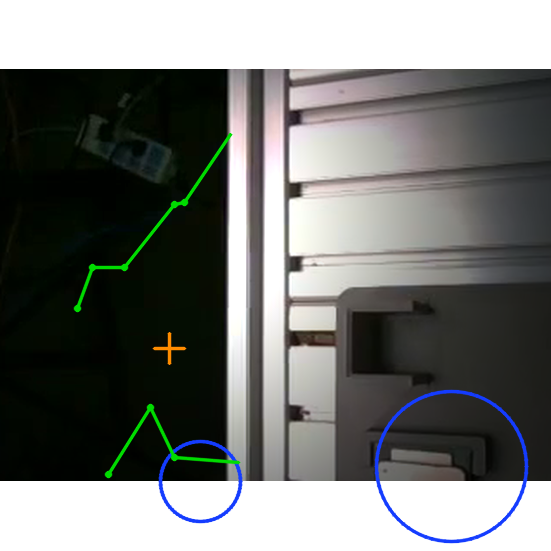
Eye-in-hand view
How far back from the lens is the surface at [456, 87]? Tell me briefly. 32.9 centimetres from the camera.
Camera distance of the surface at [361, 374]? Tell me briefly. Looks like 32.2 centimetres.
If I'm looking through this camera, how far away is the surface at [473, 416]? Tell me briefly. Approximately 30.7 centimetres.
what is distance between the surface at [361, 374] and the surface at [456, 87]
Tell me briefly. Around 14.3 centimetres, point to point.
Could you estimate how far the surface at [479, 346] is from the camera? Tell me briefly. Estimated at 30.9 centimetres.
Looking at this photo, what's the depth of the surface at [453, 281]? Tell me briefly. Roughly 32.3 centimetres.
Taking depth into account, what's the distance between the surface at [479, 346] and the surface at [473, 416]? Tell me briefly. Straight line: 3.1 centimetres.
